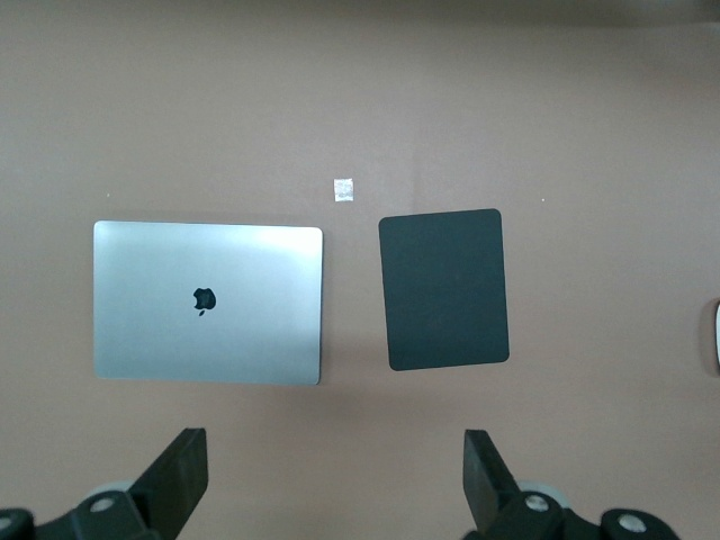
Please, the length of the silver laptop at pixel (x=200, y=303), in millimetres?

302 mm

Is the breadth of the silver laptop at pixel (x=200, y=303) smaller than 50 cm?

Yes

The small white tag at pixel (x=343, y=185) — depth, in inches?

22.7 in

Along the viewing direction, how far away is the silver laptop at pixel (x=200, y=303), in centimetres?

57.6 cm

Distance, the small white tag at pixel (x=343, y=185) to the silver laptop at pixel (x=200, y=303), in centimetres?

24.5 cm

